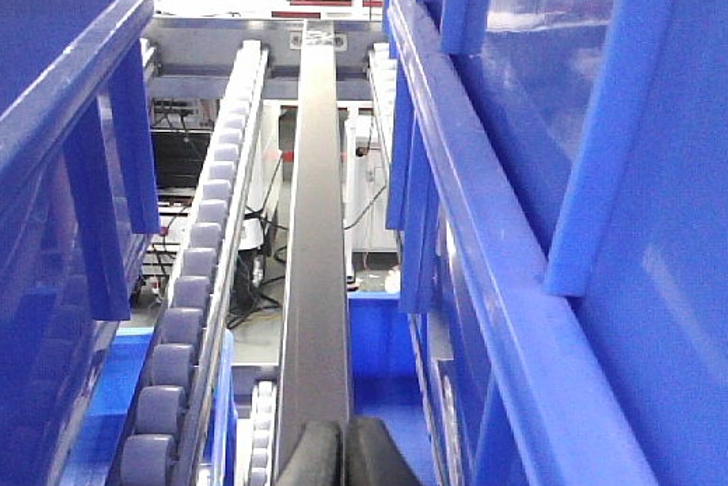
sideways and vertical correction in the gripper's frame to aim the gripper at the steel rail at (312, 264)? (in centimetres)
The in-plane displacement from the gripper axis to the steel rail at (312, 264) amounts to 1 cm to the left and 7 cm down.
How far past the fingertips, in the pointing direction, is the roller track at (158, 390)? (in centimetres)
The roller track at (158, 390) is 24 cm ahead.
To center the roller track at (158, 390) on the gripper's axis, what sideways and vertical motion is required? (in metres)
Move 0.10 m to the left and 0.11 m down.
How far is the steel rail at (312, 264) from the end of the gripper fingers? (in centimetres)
It's 34 cm.
